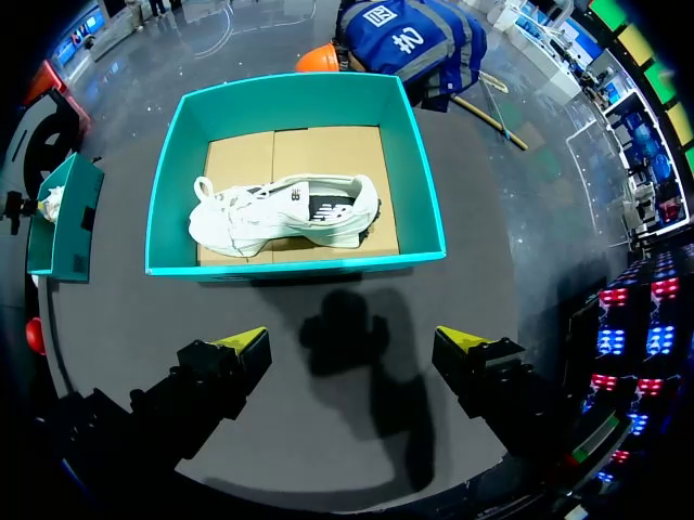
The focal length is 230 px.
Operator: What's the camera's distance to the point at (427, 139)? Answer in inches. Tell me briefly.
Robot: The depth of the point at (427, 139) is 17.5 in.
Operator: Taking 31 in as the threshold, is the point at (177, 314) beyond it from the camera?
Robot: nope
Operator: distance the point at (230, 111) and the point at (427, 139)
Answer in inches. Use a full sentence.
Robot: Taking depth into account, the point at (230, 111) and the point at (427, 139) are 15.9 in apart.
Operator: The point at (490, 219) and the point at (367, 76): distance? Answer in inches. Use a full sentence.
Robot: distance from the point at (490, 219) to the point at (367, 76) is roughly 14.8 in
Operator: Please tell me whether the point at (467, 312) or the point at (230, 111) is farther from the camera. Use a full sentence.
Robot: Seen from the camera, of the point at (467, 312) and the point at (230, 111) the further one is the point at (467, 312).
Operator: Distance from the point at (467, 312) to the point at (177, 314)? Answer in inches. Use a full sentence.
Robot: From the point at (177, 314) to the point at (467, 312) it is 21.3 in.
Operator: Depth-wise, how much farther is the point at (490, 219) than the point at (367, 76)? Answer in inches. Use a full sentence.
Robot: The depth offset of the point at (490, 219) relative to the point at (367, 76) is 5.6 in.
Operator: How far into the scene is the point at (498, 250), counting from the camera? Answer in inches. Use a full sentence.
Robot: The estimated depth of the point at (498, 250) from the camera is 16.5 in.
